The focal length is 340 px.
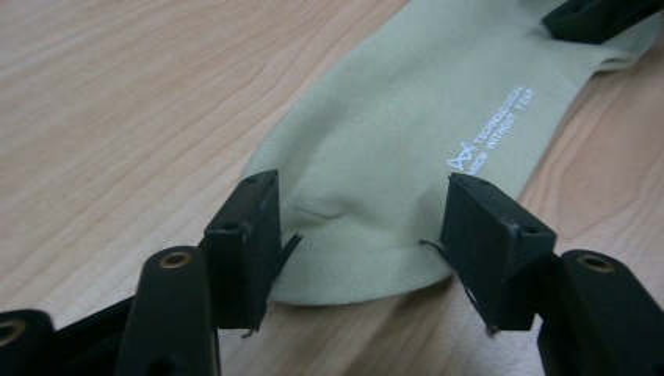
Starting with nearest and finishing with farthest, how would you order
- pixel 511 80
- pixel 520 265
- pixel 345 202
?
1. pixel 520 265
2. pixel 345 202
3. pixel 511 80

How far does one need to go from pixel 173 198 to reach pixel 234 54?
7.2 centimetres

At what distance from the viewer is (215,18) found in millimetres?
161

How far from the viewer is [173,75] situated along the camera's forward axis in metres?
0.144

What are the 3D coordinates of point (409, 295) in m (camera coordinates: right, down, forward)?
(0.022, 0.030, 0.093)

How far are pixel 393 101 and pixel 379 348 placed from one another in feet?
0.250

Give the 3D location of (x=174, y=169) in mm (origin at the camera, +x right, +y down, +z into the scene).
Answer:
(-56, -6, 121)

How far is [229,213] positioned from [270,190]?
0.014m

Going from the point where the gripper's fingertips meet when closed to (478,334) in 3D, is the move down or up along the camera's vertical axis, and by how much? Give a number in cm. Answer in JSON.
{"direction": "down", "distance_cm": 3.4}

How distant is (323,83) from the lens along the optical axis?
10.8 centimetres

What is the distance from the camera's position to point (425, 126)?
10.9 centimetres

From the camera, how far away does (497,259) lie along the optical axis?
6.9 cm

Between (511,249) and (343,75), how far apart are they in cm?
7.3

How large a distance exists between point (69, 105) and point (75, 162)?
0.100ft

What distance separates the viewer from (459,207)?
0.083 m

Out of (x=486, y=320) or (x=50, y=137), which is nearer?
(x=486, y=320)

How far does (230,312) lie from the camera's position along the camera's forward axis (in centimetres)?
7.0

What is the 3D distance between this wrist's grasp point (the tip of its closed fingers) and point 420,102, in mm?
40

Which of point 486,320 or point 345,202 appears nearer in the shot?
point 486,320

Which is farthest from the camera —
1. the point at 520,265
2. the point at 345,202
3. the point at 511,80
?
the point at 511,80

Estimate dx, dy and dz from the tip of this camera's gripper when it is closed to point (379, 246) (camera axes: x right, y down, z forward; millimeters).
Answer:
(3, 9, -20)

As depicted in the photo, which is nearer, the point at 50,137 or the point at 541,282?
the point at 541,282

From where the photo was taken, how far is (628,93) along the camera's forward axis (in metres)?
0.134

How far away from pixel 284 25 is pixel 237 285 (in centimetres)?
13.1

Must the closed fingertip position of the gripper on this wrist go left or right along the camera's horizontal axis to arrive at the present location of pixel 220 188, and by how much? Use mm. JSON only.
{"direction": "left", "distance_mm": 49}

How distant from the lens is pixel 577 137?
125 millimetres

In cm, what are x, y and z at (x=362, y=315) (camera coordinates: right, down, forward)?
(0.9, 3.6, 9.5)
